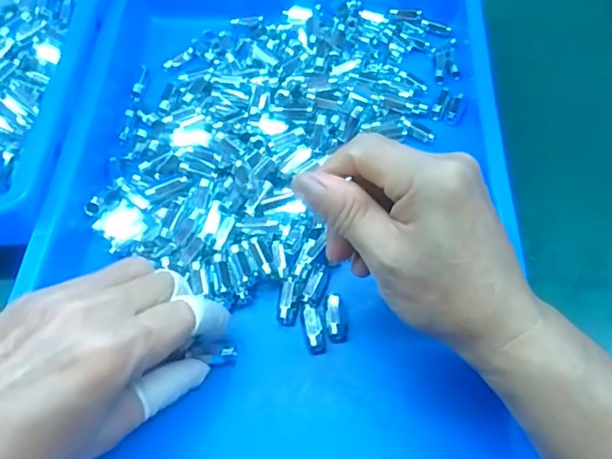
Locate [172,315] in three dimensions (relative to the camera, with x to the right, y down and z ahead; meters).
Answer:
(-0.063, 0.042, 0.297)

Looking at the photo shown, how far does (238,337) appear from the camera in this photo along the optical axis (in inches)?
14.12

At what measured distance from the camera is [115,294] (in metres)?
0.297

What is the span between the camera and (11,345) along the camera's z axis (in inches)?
10.95

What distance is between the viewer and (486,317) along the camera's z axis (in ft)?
0.812

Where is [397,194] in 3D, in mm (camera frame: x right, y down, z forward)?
(43, -16, 260)

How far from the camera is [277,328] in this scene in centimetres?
36.0

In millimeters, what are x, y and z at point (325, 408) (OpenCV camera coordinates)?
(13, 103, 335)

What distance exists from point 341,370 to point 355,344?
0.018 meters

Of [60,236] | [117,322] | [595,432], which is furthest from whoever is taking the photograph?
[60,236]

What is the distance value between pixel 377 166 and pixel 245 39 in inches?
10.06

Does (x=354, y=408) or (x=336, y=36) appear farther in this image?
(x=336, y=36)

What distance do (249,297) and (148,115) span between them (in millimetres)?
171

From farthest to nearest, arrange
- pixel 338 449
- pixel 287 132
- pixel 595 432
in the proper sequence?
pixel 287 132 > pixel 338 449 > pixel 595 432

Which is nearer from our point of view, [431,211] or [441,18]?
[431,211]

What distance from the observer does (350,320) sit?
354 millimetres

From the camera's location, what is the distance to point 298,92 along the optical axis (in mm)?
420

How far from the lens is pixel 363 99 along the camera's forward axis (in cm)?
42.6

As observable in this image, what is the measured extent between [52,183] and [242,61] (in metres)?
0.166

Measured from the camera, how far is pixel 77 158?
0.388m

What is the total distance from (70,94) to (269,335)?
20.6 cm

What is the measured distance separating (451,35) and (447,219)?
285 mm
